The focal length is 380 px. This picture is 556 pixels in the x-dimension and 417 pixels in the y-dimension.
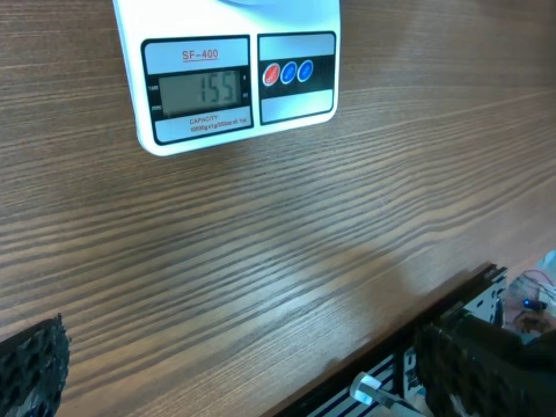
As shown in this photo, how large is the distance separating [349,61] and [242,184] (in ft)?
0.445

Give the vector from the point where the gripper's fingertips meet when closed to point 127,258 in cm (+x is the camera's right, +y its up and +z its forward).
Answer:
(-8.4, 0.3, 12.8)

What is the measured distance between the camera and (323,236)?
326 mm

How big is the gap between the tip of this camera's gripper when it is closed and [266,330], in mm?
222

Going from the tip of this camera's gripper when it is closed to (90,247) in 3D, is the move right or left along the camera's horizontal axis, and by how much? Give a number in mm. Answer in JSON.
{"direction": "left", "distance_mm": 100}

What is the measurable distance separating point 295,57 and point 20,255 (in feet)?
0.658

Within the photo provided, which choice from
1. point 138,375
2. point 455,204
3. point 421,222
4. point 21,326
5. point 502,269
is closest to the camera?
point 21,326

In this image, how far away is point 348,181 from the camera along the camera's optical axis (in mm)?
330

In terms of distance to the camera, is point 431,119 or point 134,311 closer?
point 134,311

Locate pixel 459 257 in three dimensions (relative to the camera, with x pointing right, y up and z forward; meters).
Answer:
(0.226, -0.062, 0.486)

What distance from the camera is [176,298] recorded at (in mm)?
249

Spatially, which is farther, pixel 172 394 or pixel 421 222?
pixel 421 222

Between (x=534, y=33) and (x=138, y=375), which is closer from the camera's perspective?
(x=138, y=375)

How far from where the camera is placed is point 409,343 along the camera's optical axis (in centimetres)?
42.5

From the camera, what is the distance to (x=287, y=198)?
29.3cm

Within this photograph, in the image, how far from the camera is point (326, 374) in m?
0.367

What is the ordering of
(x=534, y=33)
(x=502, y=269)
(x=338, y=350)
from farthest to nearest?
1. (x=502, y=269)
2. (x=534, y=33)
3. (x=338, y=350)

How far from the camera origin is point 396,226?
389 mm

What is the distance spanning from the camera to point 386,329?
41.6cm

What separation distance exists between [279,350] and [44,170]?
0.230 m

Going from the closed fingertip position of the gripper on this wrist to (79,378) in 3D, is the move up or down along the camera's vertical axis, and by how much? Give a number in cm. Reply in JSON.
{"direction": "down", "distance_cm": 6.9}

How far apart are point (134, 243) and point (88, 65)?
10.3cm

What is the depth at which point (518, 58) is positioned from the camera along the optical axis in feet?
1.568

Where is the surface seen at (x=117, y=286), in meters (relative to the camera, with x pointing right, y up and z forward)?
(-0.098, -0.048, 0.222)

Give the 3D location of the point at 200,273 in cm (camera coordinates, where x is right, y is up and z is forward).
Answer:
(-5.4, -4.5, 25.7)

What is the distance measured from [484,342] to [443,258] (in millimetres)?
101

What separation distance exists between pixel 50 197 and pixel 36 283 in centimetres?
4.8
